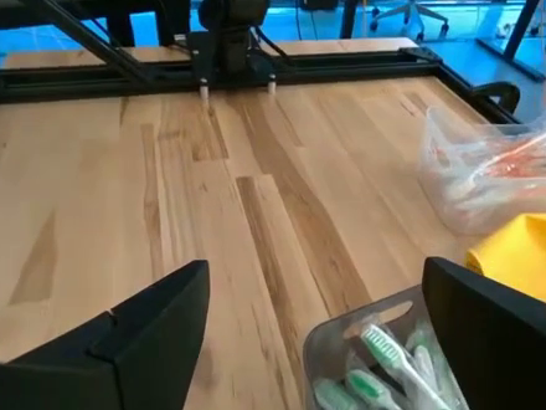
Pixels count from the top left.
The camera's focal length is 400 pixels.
[INFO] lens-to-point x=210, y=129 distance: 54.6 cm
[INFO] lens-to-point x=431, y=65 distance: 71.1 cm
[INFO] lens-to-point x=292, y=128 distance: 56.0 cm
[INFO] lens-to-point x=369, y=343 distance: 25.3 cm
[INFO] lens-to-point x=171, y=75 distance: 62.0 cm
[INFO] lens-to-point x=269, y=90 distance: 63.5 cm
